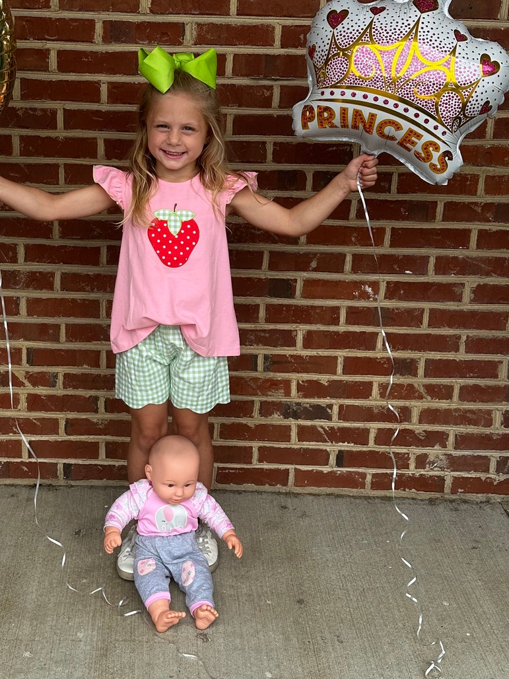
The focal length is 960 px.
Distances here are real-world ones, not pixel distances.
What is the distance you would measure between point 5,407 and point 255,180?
1.19 meters

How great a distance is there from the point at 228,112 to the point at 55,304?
837 millimetres

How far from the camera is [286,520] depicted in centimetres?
322

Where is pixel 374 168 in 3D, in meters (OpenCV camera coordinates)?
(0.32, -0.46, 2.61)

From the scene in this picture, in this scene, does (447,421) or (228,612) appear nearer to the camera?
(228,612)

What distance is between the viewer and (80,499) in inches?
128

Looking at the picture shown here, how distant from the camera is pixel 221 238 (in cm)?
274

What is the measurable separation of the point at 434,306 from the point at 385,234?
295 millimetres

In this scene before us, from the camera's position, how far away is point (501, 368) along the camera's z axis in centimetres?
328

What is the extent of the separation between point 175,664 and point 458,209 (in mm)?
1621

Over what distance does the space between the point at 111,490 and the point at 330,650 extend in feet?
3.38

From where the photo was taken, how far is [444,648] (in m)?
2.68

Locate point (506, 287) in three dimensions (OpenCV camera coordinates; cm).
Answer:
(81, -17, 319)

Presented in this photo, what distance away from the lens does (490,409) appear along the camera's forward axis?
3.33 meters

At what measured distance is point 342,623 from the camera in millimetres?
2747

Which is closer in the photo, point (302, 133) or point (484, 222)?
point (302, 133)

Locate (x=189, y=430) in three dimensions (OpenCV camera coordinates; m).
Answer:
(-0.20, 0.28, 2.98)

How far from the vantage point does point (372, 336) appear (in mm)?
3221

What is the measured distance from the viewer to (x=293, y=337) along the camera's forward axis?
126 inches

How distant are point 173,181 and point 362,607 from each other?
1.32m
